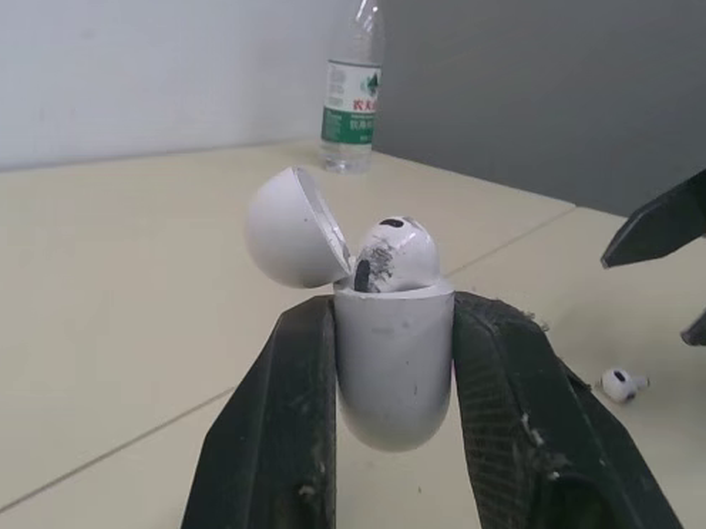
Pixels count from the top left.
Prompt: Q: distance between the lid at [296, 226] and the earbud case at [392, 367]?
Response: 2.7cm

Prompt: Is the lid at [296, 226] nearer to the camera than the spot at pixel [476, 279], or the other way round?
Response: the lid at [296, 226]

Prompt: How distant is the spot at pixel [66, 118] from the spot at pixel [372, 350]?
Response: 58.8cm

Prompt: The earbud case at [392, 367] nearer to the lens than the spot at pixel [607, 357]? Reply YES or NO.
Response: YES

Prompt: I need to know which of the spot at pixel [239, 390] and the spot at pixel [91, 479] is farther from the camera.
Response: the spot at pixel [91, 479]

